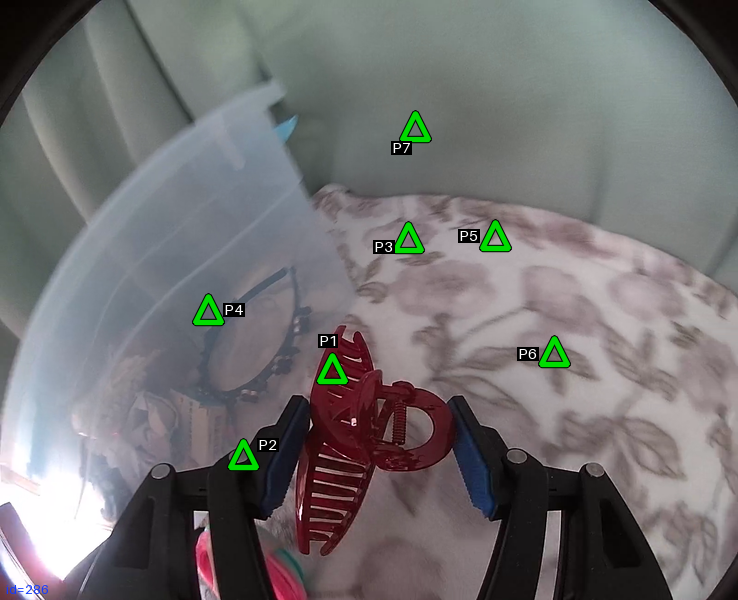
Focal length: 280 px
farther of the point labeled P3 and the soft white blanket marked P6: the point labeled P3
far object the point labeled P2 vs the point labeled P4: the point labeled P4
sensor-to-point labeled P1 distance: 130 millimeters
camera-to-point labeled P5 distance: 195 millimeters
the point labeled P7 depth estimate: 183 millimeters
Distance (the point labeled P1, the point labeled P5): 157 millimeters
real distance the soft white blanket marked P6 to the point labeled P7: 190 millimeters
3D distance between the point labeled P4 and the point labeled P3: 167 millimeters
